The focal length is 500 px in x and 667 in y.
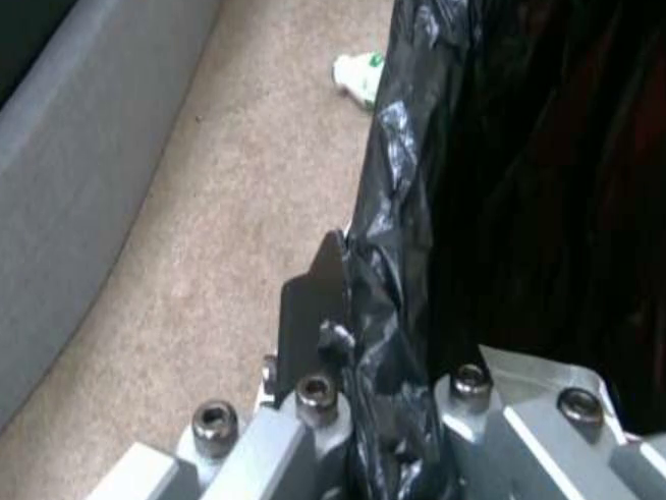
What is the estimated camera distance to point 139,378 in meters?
0.523

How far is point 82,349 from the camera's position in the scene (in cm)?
55.6

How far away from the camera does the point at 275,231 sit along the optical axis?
0.590 m

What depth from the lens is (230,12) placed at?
853 millimetres

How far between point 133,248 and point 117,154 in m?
0.091

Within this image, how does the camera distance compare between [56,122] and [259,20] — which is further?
[259,20]

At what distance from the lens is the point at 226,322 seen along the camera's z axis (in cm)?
53.8

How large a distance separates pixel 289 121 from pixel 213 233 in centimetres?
16.4

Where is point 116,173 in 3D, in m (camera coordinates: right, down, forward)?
(-0.266, -0.070, 0.598)

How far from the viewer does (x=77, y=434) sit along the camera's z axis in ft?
1.646

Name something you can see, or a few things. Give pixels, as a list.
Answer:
- crinkly bag [396, 240]

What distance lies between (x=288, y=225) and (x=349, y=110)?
158 mm

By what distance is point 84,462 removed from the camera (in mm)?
484

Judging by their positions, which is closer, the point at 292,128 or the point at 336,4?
the point at 292,128

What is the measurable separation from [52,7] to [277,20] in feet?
1.197

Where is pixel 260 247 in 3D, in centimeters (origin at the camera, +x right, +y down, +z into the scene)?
(-8.6, -0.1, 58.2)

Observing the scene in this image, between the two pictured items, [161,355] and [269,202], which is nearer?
[161,355]

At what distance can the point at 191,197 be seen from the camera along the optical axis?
648mm
